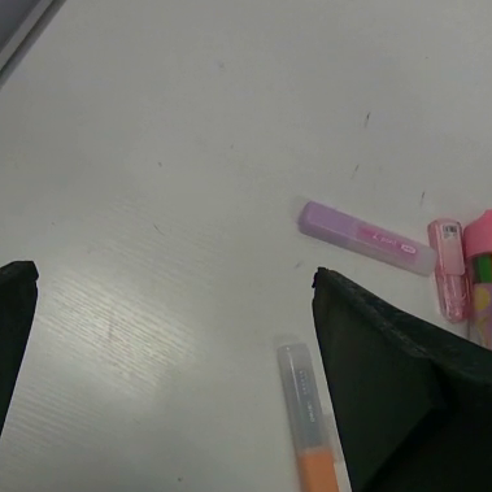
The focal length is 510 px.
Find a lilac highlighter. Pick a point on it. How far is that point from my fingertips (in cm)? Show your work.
Where the fingertips would meet: pixel (171, 277), depth ~ 14.9 cm
Lilac highlighter: pixel (323, 222), depth ~ 40.9 cm
Ahead = object depth - fingertip depth = 40.9 - 14.9 = 26.0 cm
Right of the fingertips ~ 11.2 cm
Down from the fingertips ~ -1.5 cm
Distance = sqrt(ahead**2 + right**2 + down**2) = sqrt(26.0**2 + 11.2**2 + (-1.5)**2) = 28.3 cm
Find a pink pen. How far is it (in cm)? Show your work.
Location: (444, 231)
Opposite edges: (443, 220), (455, 322)
Span in the image = sqrt((455 - 443)**2 + (322 - 220)**2) = 103 px
Real span ~ 8.4 cm
Depth = focal length * real span / span in the image = 510 * 8.4 / 103 = 41.6 cm
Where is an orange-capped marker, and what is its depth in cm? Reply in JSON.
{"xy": [317, 474], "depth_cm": 35.0}
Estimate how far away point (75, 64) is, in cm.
44.5
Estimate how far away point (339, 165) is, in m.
0.45
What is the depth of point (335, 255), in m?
0.42
